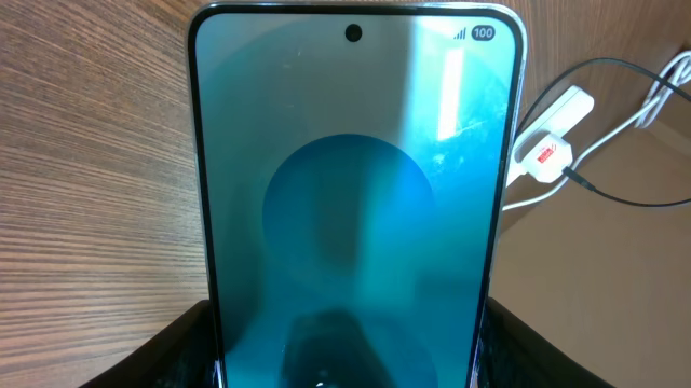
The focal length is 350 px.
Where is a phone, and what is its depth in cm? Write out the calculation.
Location: (356, 97)
Edges: (200, 196), (501, 196)
Size in pixels = 501 - 200 = 301 px
Actual size ≈ 6.9 cm
Depth = focal length × actual size / size in pixels = 350 × 6.9 / 301 = 8.0 cm
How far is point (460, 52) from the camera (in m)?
0.07
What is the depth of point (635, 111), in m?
0.63
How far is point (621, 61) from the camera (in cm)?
41.2
